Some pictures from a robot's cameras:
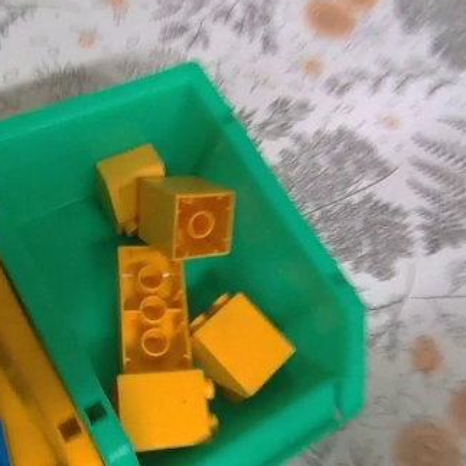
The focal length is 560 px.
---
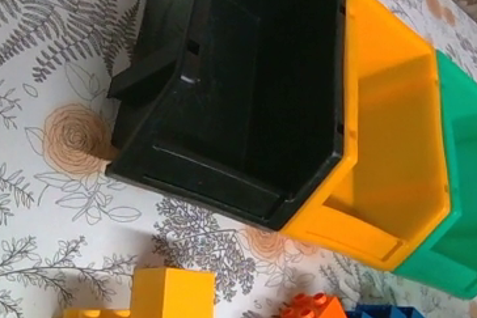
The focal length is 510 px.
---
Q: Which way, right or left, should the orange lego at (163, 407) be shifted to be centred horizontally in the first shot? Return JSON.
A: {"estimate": "right"}
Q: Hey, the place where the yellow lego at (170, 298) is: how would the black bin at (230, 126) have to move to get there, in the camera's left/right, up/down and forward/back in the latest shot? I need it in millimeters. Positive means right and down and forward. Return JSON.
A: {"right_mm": -31, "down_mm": 77, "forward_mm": -101}
